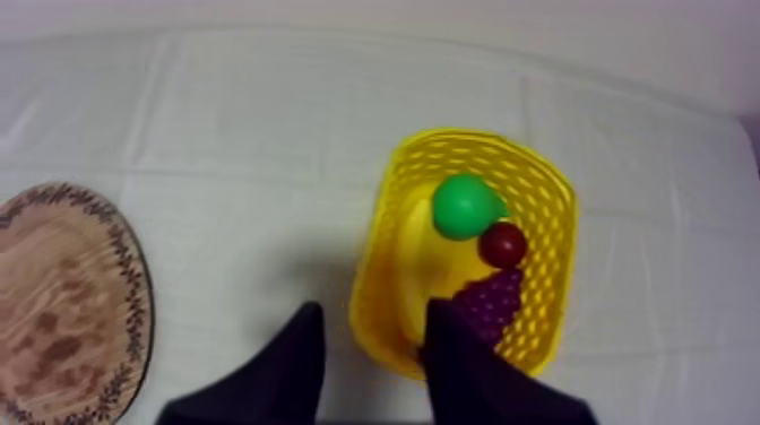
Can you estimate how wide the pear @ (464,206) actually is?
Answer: 6.7 cm
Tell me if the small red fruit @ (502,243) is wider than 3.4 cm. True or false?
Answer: true
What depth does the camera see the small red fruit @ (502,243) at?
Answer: 41.3 cm
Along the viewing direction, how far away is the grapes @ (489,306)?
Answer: 40.4 cm
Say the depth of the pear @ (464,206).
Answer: 40.6 cm
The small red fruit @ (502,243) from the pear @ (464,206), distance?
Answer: 5.3 cm
